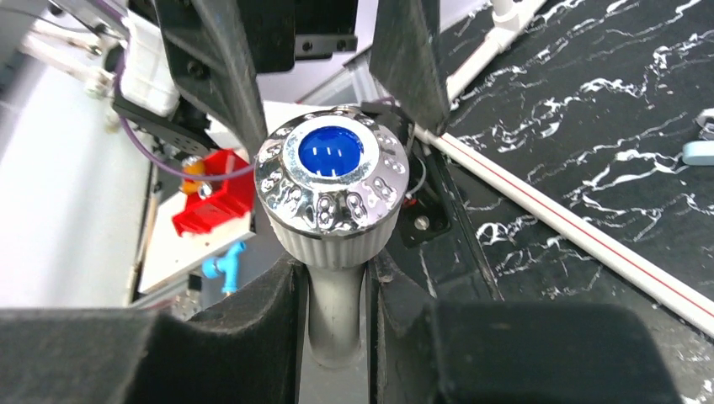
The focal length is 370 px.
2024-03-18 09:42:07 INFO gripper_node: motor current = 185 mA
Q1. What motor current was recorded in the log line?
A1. The recorded motor current was 185 mA.

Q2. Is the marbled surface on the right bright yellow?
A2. No, it's black and white.

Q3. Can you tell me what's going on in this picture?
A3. A gripper with dark fingers holds a shiny silver object with a blue center and a pale stem, above a black surface with white marbling and a cluttered area with red and blue items.

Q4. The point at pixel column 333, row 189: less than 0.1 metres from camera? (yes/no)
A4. yes

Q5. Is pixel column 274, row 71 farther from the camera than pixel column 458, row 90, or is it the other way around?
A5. pixel column 458, row 90

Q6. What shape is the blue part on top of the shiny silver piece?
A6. Round

